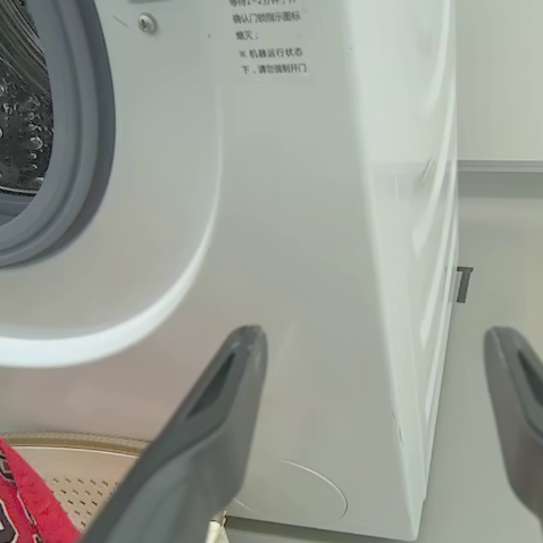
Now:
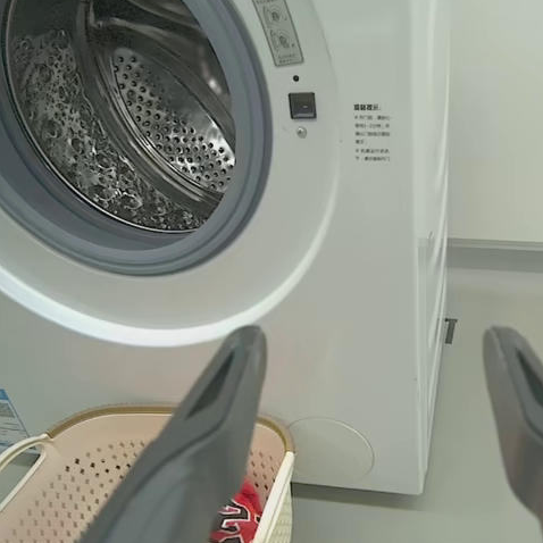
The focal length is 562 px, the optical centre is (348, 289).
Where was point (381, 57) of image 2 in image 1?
out of view
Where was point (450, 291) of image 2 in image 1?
[463, 231]
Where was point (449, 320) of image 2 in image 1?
[462, 270]
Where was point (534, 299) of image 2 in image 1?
out of view
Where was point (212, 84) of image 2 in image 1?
out of view
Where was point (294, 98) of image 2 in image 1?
out of view
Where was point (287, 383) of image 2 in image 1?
hidden
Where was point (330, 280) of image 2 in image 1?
[241, 278]
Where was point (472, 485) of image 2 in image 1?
[486, 514]
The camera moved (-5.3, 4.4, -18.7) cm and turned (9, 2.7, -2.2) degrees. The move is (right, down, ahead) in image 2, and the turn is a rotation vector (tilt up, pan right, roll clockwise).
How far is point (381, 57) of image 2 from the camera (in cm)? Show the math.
Match in image 1: out of view, so can't triangulate
Depth ≈ 37.0 cm
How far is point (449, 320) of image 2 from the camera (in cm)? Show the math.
Match in image 1: (462, 270)
Lens distortion: small
Corrected for the turn = (462, 270) rotated by (-9, -2.7, 2.2) degrees = (434, 362)
Disparity in y = 362 - 320 = 42 px
Pixels from centre = 362 - 289 = 73 px
Depth = (focal length × move down - pixels from centre × move ahead) / disparity = (562 × 4.4 - 73 × (-18.7)) / 42 = (2472.8 - (-1365.1)) / 42 = 3837.9 / 42 = 91.4 cm
